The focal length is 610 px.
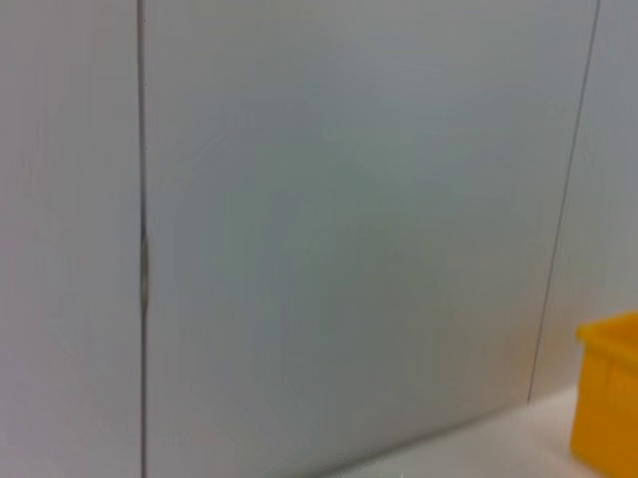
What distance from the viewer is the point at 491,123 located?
513 millimetres

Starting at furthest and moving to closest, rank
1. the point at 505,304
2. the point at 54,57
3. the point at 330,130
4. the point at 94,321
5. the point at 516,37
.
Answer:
the point at 505,304
the point at 516,37
the point at 330,130
the point at 94,321
the point at 54,57

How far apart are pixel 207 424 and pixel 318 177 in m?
0.197

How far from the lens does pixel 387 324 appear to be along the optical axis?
50.9 cm

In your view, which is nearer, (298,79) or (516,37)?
(298,79)

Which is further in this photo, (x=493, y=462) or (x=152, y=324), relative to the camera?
(x=493, y=462)

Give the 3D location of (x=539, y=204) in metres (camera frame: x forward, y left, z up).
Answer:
(0.571, -0.212, 0.035)

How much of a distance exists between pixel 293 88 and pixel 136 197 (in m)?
0.127

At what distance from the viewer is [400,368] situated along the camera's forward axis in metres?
0.530

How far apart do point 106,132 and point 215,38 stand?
8.8cm

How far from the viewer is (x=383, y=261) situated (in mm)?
489

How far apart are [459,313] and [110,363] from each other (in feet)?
1.006

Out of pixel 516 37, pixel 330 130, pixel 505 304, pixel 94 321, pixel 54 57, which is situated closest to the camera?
pixel 54 57

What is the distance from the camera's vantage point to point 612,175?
0.619m

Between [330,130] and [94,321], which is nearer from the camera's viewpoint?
[94,321]

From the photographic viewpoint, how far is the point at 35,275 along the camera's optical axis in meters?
0.358

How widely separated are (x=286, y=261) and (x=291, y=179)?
0.198 feet

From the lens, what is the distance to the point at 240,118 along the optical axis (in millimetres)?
396

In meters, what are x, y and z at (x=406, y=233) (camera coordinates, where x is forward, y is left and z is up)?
(0.494, -0.076, 0.007)

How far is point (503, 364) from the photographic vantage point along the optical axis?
603 millimetres

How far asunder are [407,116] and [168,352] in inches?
9.69

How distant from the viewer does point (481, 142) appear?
1.679 feet

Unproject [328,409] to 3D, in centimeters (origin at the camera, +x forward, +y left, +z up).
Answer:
(49.9, -1.3, -13.8)
